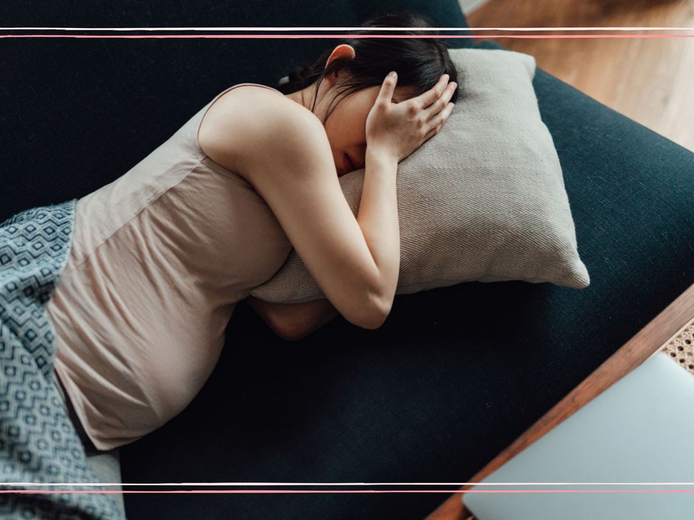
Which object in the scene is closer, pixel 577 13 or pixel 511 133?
pixel 511 133

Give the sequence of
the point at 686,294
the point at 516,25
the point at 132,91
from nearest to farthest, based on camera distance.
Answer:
the point at 132,91
the point at 686,294
the point at 516,25

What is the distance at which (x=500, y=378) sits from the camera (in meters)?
1.03

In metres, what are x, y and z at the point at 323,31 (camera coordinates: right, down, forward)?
(-0.05, -0.48, 1.25)

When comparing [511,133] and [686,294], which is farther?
[686,294]

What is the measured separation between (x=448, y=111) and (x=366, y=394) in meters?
0.49

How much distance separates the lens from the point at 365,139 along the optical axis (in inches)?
37.1

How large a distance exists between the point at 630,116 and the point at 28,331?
5.93ft

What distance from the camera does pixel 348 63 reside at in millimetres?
942

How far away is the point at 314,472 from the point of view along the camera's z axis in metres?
0.94

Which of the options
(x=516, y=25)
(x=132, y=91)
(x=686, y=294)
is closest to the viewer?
(x=132, y=91)

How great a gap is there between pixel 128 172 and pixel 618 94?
5.43ft

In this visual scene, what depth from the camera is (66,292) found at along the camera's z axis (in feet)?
2.83

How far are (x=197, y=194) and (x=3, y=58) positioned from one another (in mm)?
448

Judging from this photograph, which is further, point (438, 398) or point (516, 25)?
point (516, 25)

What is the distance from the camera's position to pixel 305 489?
93 cm

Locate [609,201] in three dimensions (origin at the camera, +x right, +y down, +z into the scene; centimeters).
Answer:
(50, -11, 116)

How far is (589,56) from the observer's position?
2075mm

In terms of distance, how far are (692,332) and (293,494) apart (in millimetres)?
1043

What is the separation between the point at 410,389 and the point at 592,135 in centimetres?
66

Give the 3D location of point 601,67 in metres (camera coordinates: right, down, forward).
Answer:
(0.86, -0.65, 2.04)

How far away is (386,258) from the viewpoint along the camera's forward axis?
0.87 metres

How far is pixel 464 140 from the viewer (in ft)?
3.19
